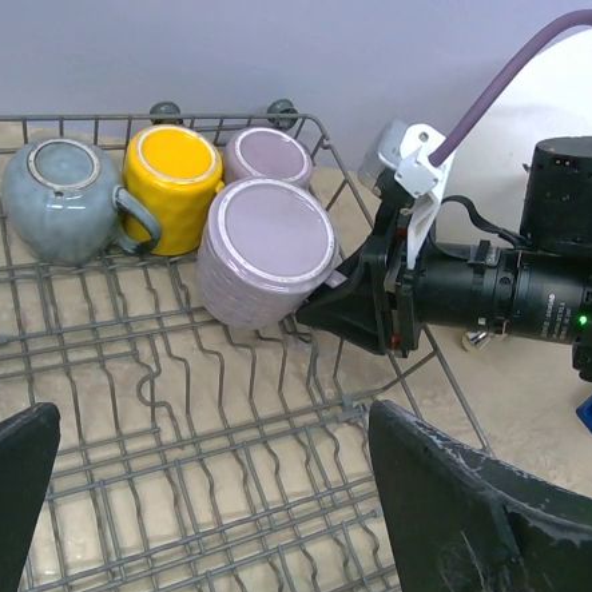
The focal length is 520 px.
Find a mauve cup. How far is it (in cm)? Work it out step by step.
Location: (269, 241)
Edge pixels: (248, 328), (285, 183)
Apparent size = sqrt((285 - 248)**2 + (328 - 183)**2) = 150 px
Actual size ~ 11.7 cm
Distance from the camera = focal length * actual size / apparent size = 520 * 11.7 / 150 = 40.6 cm
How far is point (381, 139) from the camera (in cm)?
29.3
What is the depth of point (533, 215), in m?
0.307
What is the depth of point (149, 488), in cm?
39.8
